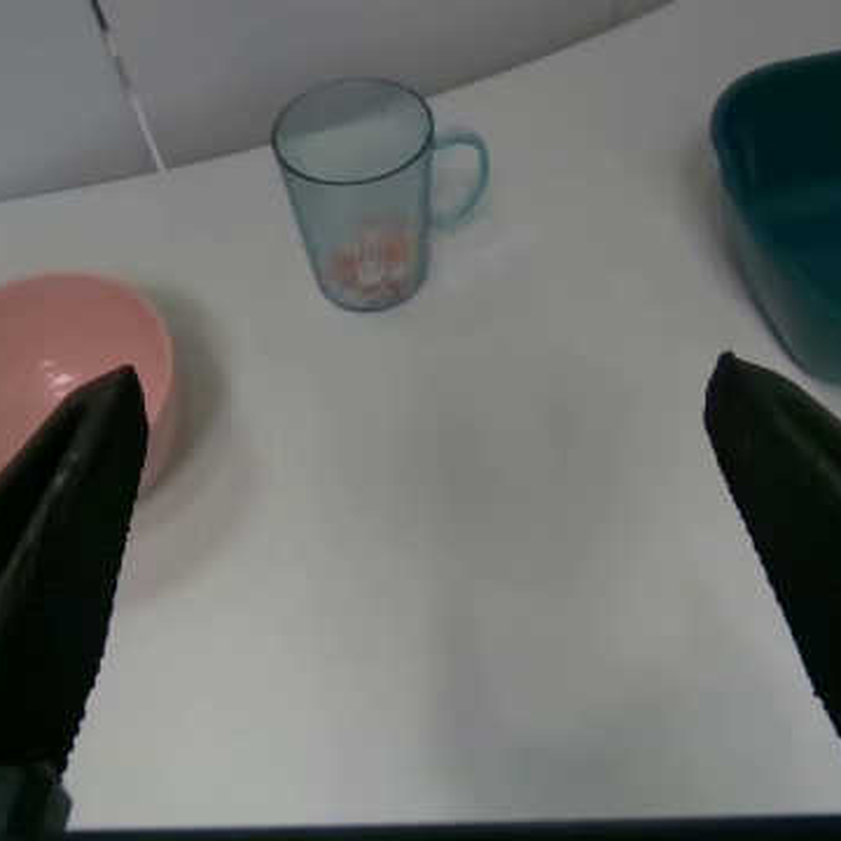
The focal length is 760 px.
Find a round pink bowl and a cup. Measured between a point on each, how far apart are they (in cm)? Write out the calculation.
Round pink bowl: pixel (61, 325), depth ≈ 42.3 cm
Cup: pixel (358, 141), depth ≈ 43.1 cm
Difference in the image plane ≈ 19.8 cm
Depth difference = 43.1 - 42.3 = 0.8 cm
Straight-line distance = √(difference in the image plane² + depth difference²) = √(19.8² + 0.8²) = 19.8 cm
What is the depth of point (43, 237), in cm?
53.1
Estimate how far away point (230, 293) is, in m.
0.485
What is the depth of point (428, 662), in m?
0.352
